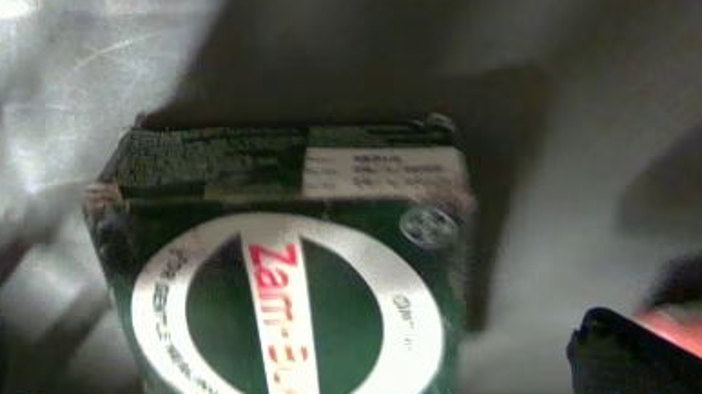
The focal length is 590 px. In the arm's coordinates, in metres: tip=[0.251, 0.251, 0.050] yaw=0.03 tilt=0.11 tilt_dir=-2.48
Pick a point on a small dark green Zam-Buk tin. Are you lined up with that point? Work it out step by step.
Small dark green Zam-Buk tin: pixel (280, 233)
Spot straight below the gripper: (281, 307)
Error right in the image ~ -0.001 m
Error up in the image ~ 0.016 m
Image right, in the arm's axes = (cos(yaw), sin(yaw)) = (cos(0.03), sin(0.03)) = (1.000, 0.030)
Image up, in the arm's axes = (-sin(yaw), cos(yaw)) = (-0.030, 1.000)
Move = error right * image right + error up * image up = -0.001 * (1.000, 0.030) + 0.016 * (-0.030, 1.000) = (-0.001, 0.016) m
Goal = tip + move = (0.251, 0.251) + (-0.001, 0.016) = (0.250, 0.267) m
Distance to move = sqrt((-0.001)**2 + 0.016**2) = 0.016 m
Lined up (within 0.02 m)? 0.016 < 0.02, so yes
